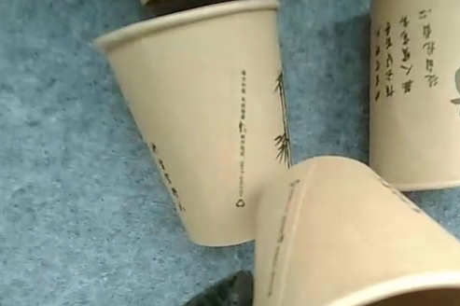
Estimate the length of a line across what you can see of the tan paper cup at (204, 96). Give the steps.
True size ≈ 9.0 cm
Edge pixels: (184, 12), (240, 242)
Size in pixels = √((240 − 184)² + (242 − 12)²) = 237 px
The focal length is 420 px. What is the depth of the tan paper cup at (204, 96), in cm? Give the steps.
Depth = focal length × true size ÷ size in pixels = 420 × 9.0 ÷ 237 = 15.9 cm
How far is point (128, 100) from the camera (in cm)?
16.5
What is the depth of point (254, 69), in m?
0.15
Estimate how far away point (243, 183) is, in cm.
16.7
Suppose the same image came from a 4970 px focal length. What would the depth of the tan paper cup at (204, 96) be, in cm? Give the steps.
Depth = focal length × true size ÷ size in pixels = 4970 × 9.0 ÷ 237 = 188.7 cm
